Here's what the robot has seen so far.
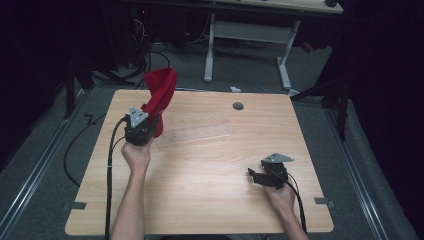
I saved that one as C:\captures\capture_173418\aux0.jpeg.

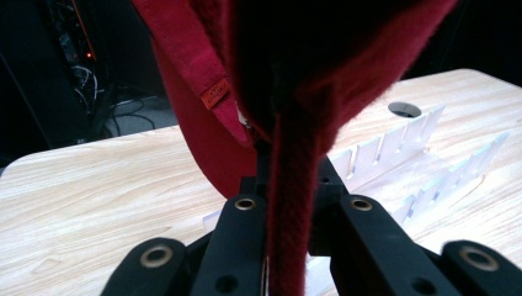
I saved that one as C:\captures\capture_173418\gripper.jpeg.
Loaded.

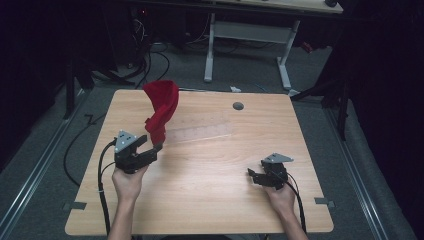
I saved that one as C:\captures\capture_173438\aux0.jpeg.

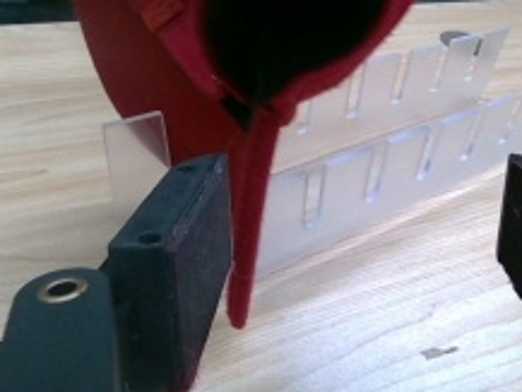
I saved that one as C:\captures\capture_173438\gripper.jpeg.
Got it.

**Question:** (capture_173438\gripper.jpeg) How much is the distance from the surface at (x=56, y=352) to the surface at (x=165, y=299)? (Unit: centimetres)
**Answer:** 1.7

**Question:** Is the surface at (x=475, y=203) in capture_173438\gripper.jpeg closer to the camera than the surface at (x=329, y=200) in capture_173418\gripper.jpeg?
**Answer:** No.

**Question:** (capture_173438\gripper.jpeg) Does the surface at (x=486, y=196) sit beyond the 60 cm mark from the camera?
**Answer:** No.

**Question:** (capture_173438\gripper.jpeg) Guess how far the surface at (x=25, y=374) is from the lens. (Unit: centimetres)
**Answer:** 5.7

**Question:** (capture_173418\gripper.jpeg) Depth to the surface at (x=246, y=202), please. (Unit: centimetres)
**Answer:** 7.8

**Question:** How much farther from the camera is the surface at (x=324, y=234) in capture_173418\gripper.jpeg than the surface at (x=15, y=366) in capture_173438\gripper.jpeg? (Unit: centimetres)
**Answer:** 2.2

